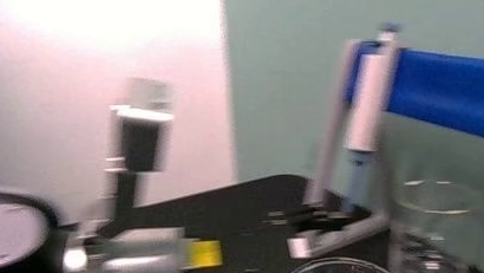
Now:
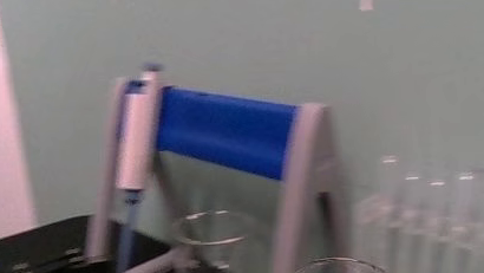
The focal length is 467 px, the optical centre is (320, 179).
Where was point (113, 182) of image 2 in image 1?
[339, 142]
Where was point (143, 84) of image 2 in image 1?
[381, 45]
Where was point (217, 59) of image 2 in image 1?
[448, 21]
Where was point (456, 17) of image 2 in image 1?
out of view
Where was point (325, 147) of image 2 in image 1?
out of view
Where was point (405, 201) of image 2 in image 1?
out of view
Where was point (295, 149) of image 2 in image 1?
out of view
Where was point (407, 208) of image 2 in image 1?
out of view
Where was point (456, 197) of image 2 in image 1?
out of view
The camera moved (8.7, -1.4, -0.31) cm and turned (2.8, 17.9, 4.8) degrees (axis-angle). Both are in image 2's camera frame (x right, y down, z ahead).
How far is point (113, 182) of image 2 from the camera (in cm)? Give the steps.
Same point in image 1: (339, 142)
Lens distortion: small
Without the rotation = (339, 142) rotated by (-2.8, -17.9, -4.8) degrees = (188, 169)
Disparity in x = 188 − 113 = 75 px
Pixels from centre = 188 − 320 = -132 px
Depth = (focal length × move right − pixels from centre × move ahead) ÷ disparity = (467 × 8.7 − (-132) × (-0.31)) ÷ 75 = (4062.9 − 40.92) ÷ 75 = 4021.98 ÷ 75 = 53.6 cm
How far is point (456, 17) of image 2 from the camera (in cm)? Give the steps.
Same point in image 1: out of view, so can't triangulate
Depth ≈ 39.3 cm
